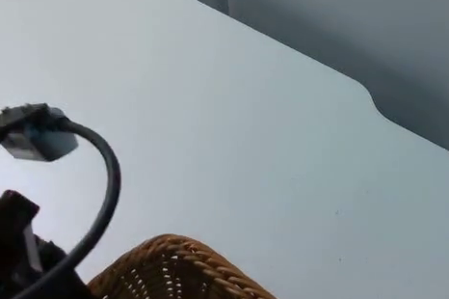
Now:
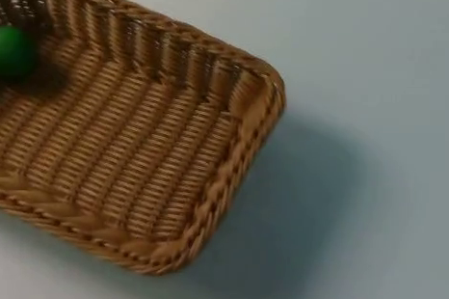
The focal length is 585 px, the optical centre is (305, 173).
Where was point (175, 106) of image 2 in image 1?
out of view
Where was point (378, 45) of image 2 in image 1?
out of view
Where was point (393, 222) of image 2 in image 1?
out of view
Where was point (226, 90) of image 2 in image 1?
out of view
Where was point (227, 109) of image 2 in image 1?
out of view
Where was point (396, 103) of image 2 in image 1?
out of view
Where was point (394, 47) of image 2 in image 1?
out of view
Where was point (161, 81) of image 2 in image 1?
out of view
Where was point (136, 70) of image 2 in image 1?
out of view
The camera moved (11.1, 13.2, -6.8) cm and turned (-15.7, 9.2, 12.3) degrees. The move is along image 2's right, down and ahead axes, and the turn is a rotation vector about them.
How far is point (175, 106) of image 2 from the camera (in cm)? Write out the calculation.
Same point in image 1: out of view, so can't triangulate
Estimated depth ≈ 51.4 cm
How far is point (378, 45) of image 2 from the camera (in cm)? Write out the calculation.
Same point in image 1: out of view, so can't triangulate
Estimated depth ≈ 57.5 cm
